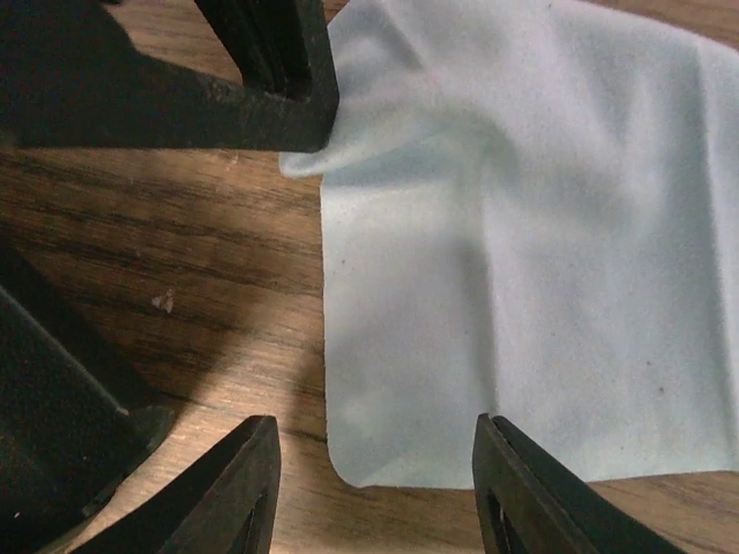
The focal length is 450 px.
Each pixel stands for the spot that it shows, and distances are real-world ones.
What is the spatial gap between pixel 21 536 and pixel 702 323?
0.15 m

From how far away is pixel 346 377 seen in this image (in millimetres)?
106

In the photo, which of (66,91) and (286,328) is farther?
(286,328)

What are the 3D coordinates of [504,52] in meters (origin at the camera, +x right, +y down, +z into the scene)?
(0.031, -0.052, 0.103)

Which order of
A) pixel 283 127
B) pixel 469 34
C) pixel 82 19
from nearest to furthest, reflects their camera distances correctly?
pixel 82 19, pixel 283 127, pixel 469 34

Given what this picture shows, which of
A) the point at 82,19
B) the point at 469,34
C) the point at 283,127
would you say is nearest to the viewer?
the point at 82,19

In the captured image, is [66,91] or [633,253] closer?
[66,91]

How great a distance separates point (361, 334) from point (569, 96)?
7.2cm

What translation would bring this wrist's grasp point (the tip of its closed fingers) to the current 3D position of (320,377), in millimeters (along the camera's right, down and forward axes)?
(-13, -11, 11)

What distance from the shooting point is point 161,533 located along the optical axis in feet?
0.17

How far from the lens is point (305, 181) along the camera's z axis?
0.350 feet

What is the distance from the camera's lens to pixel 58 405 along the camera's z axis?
101mm

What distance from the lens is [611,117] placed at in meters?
0.10

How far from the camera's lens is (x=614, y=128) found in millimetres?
101

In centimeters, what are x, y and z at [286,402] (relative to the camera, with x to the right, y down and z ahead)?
(-1.9, 3.0, 10.7)

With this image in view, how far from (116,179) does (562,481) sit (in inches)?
4.51

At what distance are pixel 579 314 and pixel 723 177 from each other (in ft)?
0.14

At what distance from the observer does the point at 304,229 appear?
0.11 metres

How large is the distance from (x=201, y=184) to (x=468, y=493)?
0.317 ft

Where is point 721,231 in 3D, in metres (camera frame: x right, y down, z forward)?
(0.078, -0.010, 0.099)

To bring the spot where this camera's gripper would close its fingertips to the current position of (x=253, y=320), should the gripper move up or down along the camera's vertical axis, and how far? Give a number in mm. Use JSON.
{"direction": "up", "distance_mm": 24}

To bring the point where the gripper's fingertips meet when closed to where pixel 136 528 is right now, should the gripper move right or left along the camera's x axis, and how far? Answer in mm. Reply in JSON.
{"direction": "left", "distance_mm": 30}

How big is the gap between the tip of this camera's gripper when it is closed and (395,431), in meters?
0.01

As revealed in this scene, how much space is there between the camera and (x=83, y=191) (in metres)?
0.11

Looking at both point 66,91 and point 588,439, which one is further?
point 588,439

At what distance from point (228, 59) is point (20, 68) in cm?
8.2

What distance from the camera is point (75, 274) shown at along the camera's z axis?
0.11 m
